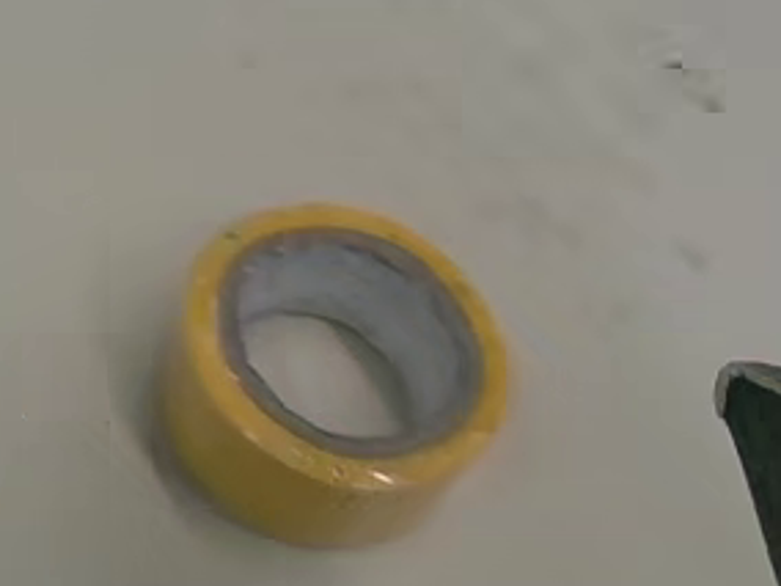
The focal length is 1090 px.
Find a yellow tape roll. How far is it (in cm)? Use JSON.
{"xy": [328, 491], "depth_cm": 12.9}
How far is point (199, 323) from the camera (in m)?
0.132
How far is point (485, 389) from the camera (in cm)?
13.8
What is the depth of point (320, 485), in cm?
12.8
